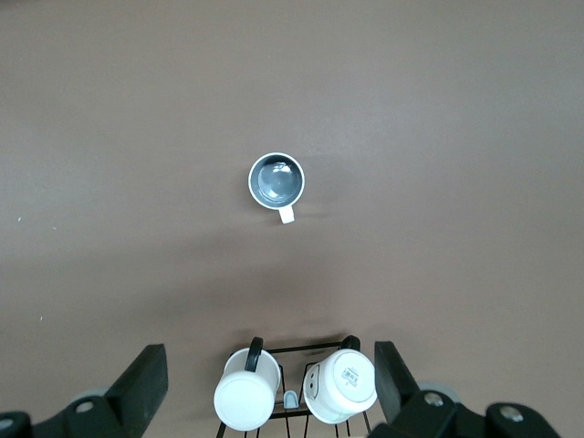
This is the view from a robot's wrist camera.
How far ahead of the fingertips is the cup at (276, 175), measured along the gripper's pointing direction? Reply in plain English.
For the fingertips to be even with the cup at (276, 175), the arm must advance 42.5 centimetres.
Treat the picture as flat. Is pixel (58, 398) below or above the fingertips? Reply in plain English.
In the picture, pixel (58, 398) is below the fingertips.
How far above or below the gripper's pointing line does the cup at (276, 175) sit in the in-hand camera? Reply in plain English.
In the wrist camera image, the vertical offset of the cup at (276, 175) from the gripper's pointing line is 8.4 centimetres up.
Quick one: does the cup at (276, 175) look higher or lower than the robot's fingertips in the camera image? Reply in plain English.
The cup at (276, 175) is higher in the camera image.
